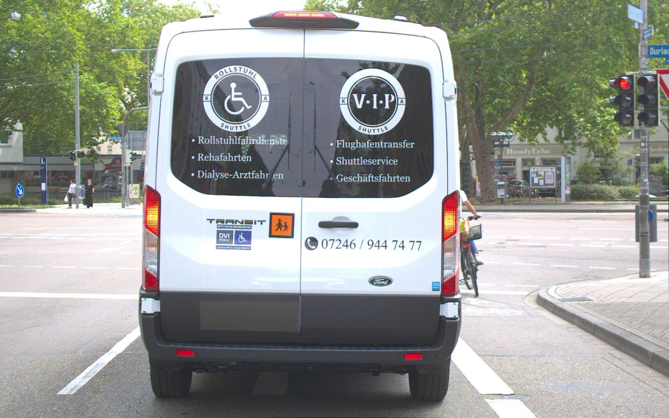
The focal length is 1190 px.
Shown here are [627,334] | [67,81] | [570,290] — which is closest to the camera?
[627,334]

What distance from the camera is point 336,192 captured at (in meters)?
7.11

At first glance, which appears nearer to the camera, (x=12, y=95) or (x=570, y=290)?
(x=570, y=290)

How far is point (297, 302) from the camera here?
705 cm

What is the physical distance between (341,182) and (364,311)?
772mm

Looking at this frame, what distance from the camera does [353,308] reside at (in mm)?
7060

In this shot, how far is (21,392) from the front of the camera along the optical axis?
862 cm

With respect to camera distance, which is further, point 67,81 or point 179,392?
point 67,81

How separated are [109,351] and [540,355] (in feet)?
12.6

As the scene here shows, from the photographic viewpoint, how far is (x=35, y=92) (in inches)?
3134

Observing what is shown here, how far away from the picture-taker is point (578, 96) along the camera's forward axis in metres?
69.9

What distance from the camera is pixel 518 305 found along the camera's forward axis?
15.1m

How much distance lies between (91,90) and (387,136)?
71.4 metres

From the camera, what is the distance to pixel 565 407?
8.20m

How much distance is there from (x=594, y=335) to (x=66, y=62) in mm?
69678

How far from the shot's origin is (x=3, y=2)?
3066 inches

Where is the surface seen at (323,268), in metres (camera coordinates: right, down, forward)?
(-0.05, 0.37, 7.05)

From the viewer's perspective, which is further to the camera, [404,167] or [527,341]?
[527,341]

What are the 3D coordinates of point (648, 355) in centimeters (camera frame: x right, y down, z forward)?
(274, 130, 1034)

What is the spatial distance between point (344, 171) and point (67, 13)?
75398 millimetres

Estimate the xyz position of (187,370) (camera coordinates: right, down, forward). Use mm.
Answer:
(-932, 1062, 7698)

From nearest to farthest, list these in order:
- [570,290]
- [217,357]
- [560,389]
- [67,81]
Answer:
[217,357] < [560,389] < [570,290] < [67,81]

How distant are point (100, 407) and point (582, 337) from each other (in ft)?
18.2
